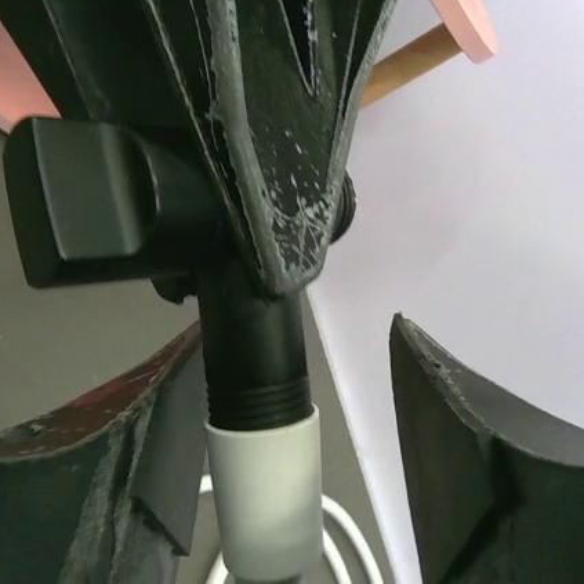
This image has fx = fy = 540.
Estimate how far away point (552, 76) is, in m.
0.63
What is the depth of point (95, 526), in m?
0.07
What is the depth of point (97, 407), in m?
0.09
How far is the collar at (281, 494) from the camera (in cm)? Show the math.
Real span ≈ 2.0 cm
Edge pixels: (216, 504), (320, 489)
Span in pixels = √((320 − 216)² + (504 − 489)²) = 105 px
Depth = focal length × real span / span in pixels = 540 × 2.0 / 105 = 10.3 cm
